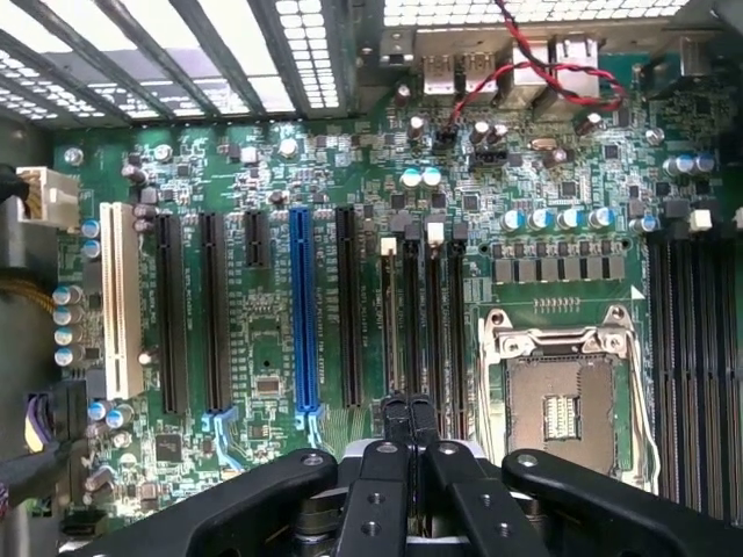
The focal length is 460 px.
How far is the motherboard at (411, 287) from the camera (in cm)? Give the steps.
Real size ≈ 27.1 cm
Opposite edges: (56, 312), (648, 272)
Size in the image = sqrt((648 - 56)^2 + (312 - 272)^2) = 593 px
Distance = focal length * real size / size in the image = 460 * 27.1 / 593 = 21.0 cm
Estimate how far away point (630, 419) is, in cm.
21.1
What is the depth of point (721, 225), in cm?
19.4
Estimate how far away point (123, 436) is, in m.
0.208
